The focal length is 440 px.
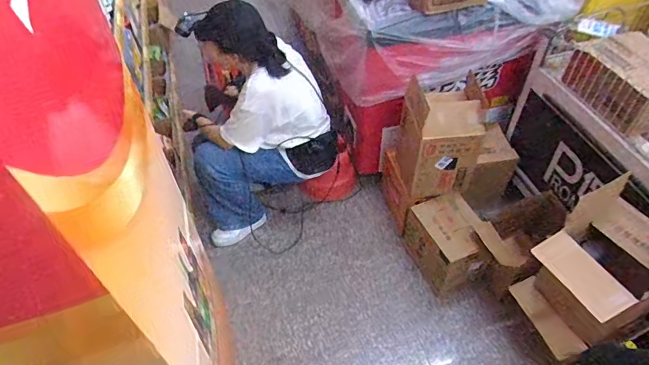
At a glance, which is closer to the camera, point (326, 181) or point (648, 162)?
point (648, 162)

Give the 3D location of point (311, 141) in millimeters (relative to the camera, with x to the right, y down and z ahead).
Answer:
(-47, -154, 1654)

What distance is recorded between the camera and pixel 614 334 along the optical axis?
133.4 centimetres

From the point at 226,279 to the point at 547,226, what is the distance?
51.21 inches

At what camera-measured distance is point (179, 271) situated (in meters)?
1.026

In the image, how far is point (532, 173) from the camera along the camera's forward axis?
1.747 m

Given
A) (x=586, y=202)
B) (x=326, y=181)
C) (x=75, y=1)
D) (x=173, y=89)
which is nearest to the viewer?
(x=75, y=1)

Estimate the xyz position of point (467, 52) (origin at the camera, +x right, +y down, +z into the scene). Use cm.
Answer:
(52.7, -47.8, 160.7)

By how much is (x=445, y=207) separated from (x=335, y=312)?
0.566 metres

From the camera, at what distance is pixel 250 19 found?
136.1cm

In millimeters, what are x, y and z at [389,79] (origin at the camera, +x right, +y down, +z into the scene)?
(248, -389, 1652)

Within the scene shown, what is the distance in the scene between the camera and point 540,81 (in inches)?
61.43

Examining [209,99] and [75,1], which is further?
[209,99]

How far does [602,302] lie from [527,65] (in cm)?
85.2

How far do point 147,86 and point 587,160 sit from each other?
5.628 ft

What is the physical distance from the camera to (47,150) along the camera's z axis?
1.064 m

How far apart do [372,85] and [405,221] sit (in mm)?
547

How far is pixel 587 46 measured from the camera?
1416 millimetres

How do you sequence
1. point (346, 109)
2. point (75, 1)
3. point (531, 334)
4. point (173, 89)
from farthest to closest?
1. point (173, 89)
2. point (346, 109)
3. point (531, 334)
4. point (75, 1)

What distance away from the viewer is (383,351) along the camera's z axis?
156.8 cm

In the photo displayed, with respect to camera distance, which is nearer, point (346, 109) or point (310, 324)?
point (310, 324)

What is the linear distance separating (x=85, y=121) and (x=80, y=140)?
5.0 centimetres

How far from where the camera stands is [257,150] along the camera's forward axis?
1.625 meters
